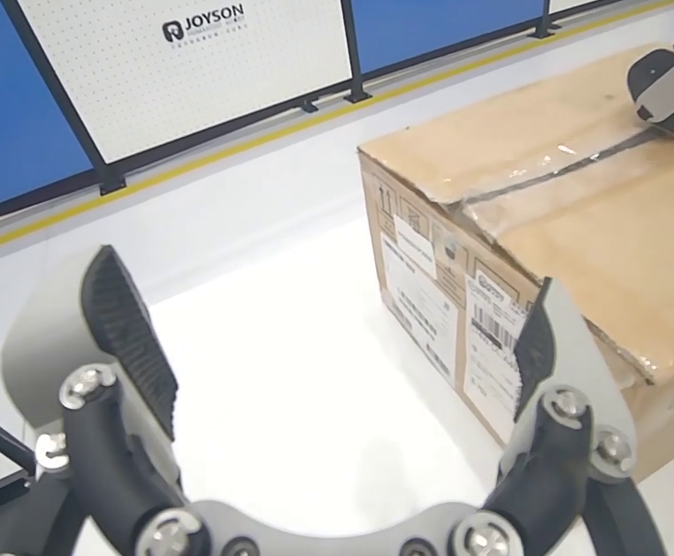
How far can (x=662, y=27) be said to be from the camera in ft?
8.611

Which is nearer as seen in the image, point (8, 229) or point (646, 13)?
point (8, 229)

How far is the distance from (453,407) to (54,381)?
11.48 inches

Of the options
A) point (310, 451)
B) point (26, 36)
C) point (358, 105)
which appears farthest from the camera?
point (358, 105)

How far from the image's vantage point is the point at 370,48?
248.4cm

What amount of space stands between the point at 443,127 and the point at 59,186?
2.394 m

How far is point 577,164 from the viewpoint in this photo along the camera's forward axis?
0.228 m

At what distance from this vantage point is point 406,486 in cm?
29.2

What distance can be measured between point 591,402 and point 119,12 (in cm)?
238.4

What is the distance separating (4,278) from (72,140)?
75.4 cm

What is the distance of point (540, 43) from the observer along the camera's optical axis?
2.742m

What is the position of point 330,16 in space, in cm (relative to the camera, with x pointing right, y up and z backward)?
(-3.6, 147.0, -229.4)

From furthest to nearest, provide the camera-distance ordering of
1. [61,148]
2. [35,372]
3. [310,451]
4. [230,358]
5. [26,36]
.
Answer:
[61,148] → [26,36] → [230,358] → [310,451] → [35,372]

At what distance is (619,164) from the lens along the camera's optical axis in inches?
8.77

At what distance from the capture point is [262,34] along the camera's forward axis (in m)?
2.181

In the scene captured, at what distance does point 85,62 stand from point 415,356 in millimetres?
2231

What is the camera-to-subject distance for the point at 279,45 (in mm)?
2259

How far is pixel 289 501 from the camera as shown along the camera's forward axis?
11.73 inches

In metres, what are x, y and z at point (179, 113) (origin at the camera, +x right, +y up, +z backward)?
(-0.843, 0.886, -2.208)

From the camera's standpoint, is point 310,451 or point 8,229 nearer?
point 310,451

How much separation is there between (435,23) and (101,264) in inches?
118.45

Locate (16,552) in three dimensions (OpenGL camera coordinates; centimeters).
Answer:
(-5.1, -4.4, -6.4)
